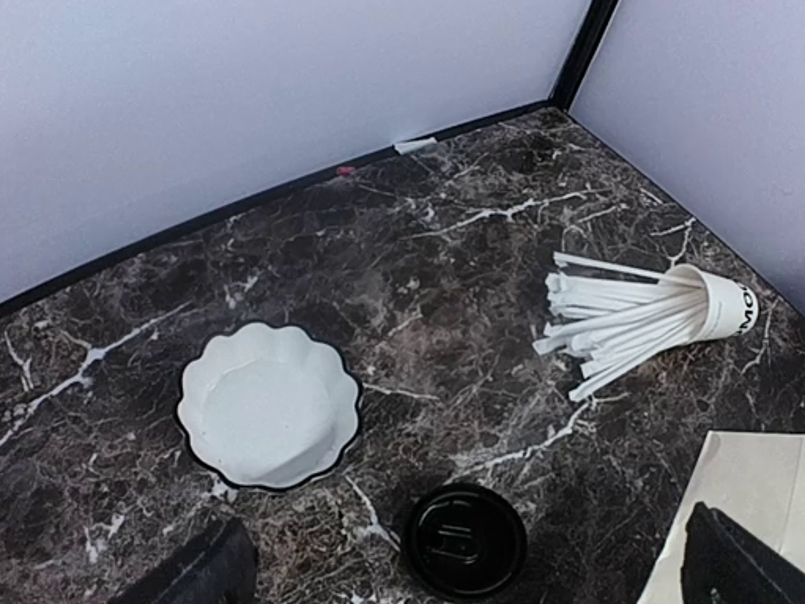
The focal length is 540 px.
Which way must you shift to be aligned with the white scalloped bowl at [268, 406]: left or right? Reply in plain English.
The white scalloped bowl is positioned to the gripper's left.
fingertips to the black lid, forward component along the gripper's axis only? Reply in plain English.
In the pointing direction, the distance still to close between the jaws and the black lid is 18.8 cm.
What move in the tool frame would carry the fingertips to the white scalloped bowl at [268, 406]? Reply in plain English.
In the tool frame, the offset from the fingertips to the white scalloped bowl at [268, 406] is 15.0 cm to the left, 17.3 cm down and 25.3 cm forward.
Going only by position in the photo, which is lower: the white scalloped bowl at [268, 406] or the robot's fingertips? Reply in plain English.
In the photo, the robot's fingertips appear lower than the white scalloped bowl at [268, 406].
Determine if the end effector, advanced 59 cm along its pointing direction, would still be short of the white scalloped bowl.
No
